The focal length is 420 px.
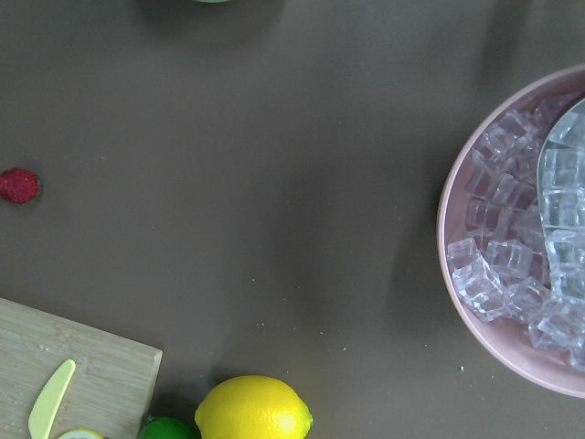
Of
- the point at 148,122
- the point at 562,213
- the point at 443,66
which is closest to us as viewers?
the point at 562,213

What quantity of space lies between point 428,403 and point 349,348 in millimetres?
81

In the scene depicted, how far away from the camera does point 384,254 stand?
35.7cm

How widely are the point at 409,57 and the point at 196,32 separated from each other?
0.592 feet

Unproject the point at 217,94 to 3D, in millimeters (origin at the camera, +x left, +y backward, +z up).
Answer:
(66, -363, 106)

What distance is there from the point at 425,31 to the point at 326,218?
17.2 cm

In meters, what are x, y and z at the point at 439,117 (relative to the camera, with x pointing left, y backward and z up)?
(-0.119, -0.346, 0.082)

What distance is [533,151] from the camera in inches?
11.01

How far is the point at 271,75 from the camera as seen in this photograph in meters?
0.358

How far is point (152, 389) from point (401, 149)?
0.984 feet

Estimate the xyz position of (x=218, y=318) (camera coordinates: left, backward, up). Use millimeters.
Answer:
(67, -374, -89)

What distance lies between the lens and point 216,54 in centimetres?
36.1

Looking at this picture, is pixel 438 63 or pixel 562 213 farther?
pixel 438 63

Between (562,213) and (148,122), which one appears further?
(148,122)

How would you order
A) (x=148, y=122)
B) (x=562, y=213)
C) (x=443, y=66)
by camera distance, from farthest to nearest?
(x=148, y=122) → (x=443, y=66) → (x=562, y=213)

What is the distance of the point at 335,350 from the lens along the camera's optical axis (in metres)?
0.366

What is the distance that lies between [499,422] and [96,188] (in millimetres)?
403

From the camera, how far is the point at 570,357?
280 millimetres

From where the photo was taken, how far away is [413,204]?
35.2cm

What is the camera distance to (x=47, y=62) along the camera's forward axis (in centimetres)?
37.6

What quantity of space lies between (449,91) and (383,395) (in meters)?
0.262

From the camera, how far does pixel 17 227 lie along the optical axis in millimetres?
388

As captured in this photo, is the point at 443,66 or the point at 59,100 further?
the point at 59,100
